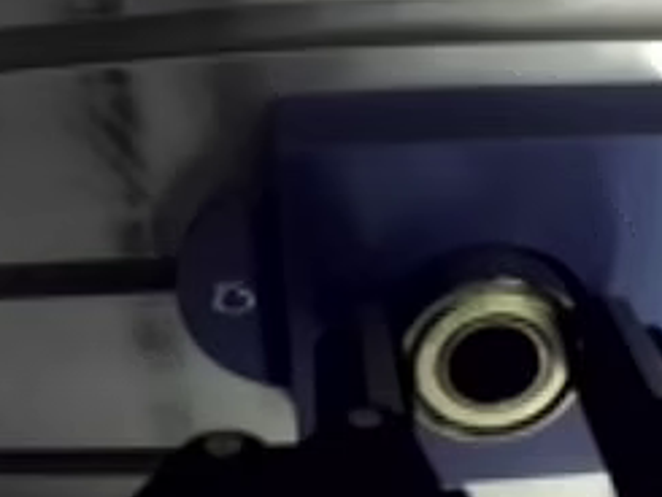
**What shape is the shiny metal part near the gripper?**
It is a round ring with a dark opening in the middle.

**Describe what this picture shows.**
A blurry close-up shows a shiny metal ring by a dark gripper, with a dark blue block-like object behind it on a grey surface crossed by dark lines.

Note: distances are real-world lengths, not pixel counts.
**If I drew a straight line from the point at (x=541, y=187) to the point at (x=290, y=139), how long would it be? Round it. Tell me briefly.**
roughly 0.04 m

